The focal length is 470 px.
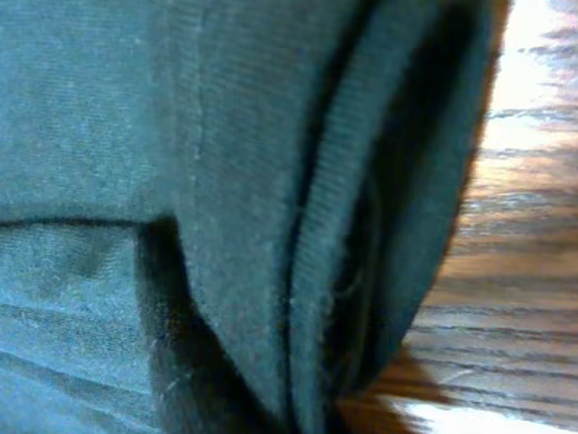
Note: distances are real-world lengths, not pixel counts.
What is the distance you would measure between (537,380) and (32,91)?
10.8 centimetres

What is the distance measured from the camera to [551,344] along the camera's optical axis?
72 mm

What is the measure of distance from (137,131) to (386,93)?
4.8cm

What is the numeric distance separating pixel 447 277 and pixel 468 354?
1.5 cm

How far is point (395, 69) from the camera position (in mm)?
61

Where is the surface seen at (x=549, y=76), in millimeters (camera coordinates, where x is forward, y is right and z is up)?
(56, 30, 16)

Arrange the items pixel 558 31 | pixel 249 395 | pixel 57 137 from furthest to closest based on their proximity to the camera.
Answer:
1. pixel 57 137
2. pixel 249 395
3. pixel 558 31

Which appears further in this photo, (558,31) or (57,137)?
(57,137)

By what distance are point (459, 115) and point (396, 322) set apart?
1.48 inches

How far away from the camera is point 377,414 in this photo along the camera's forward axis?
0.10 meters

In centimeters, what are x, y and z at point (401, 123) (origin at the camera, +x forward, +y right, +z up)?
(6.5, 1.5, 1.3)

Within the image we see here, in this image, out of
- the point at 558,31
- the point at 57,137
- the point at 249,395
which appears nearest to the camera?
the point at 558,31

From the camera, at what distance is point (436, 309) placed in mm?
78

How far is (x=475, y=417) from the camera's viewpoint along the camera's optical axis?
85 millimetres

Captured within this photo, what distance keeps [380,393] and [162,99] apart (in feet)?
0.23

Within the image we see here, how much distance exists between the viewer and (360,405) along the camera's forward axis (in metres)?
0.10

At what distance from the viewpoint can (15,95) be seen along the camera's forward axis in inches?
3.88

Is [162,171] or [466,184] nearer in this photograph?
[466,184]

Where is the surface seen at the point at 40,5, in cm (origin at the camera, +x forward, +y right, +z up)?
(8.6, -4.7, 4.0)

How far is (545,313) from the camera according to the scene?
0.228 ft

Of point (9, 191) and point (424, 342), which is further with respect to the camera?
point (9, 191)

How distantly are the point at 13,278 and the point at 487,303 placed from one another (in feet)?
0.37

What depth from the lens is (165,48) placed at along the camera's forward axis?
76 mm
